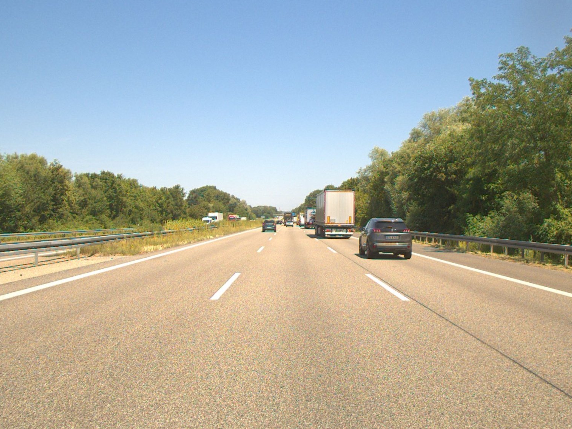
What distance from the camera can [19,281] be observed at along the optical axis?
48.5 ft

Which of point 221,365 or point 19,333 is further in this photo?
point 19,333

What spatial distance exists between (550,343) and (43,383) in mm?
5868

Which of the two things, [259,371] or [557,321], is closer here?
[259,371]

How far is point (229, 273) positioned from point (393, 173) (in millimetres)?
57169

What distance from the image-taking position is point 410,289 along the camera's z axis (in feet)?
44.7

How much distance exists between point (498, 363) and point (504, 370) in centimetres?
36

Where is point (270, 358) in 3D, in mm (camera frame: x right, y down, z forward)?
(-167, 1506, 6719)

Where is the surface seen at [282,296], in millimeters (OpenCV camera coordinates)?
(-63, 1568, 12230)

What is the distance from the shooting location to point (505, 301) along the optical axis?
38.4 feet

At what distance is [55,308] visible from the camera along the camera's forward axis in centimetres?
1054

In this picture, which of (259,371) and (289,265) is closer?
(259,371)

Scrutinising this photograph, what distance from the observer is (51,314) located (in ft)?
32.4

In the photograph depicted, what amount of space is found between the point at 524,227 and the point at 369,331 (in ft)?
91.0

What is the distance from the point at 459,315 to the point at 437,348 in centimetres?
278

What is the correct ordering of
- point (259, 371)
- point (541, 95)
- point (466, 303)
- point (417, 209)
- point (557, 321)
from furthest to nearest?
point (417, 209) → point (541, 95) → point (466, 303) → point (557, 321) → point (259, 371)

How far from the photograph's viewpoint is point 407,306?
1083cm

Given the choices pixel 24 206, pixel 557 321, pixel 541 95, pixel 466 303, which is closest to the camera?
pixel 557 321

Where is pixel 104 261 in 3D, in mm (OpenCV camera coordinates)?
(-6377, 1581, 21641)

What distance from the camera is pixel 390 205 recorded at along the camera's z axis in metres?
76.9

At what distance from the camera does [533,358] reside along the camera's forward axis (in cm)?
667

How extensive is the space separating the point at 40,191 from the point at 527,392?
249ft

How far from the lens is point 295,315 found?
9.83 metres
